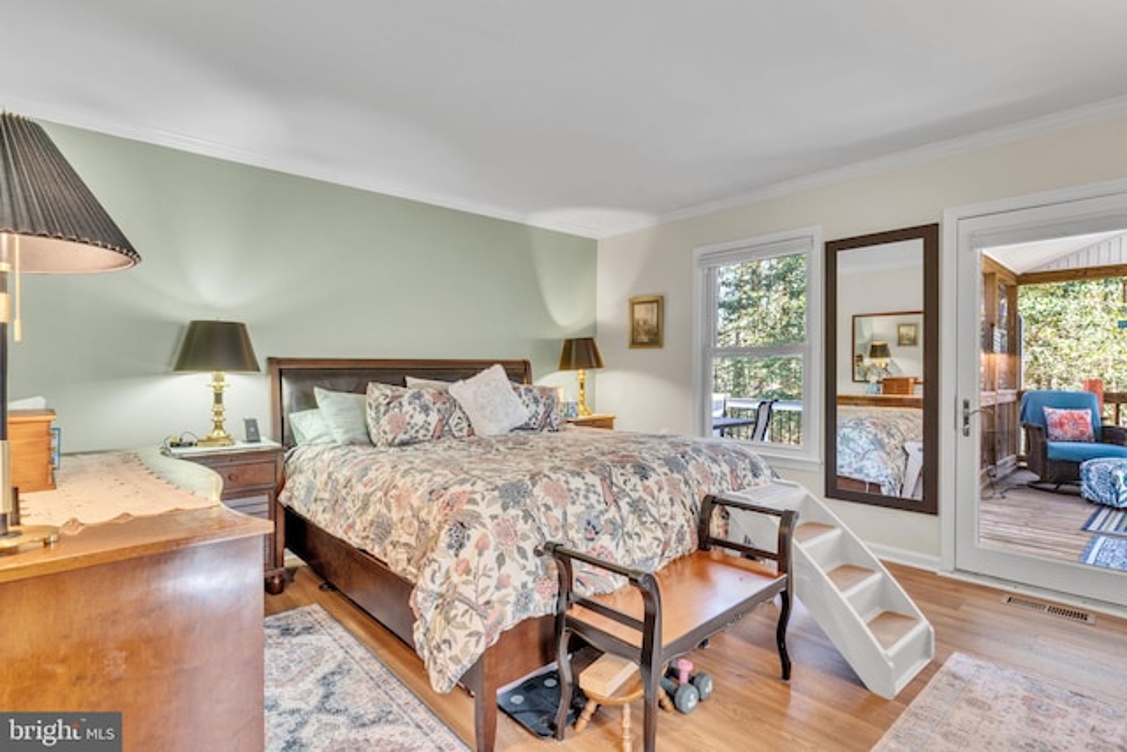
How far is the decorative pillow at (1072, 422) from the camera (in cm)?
319.5
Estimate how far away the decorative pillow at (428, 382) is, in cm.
390.6
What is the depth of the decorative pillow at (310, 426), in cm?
347.9
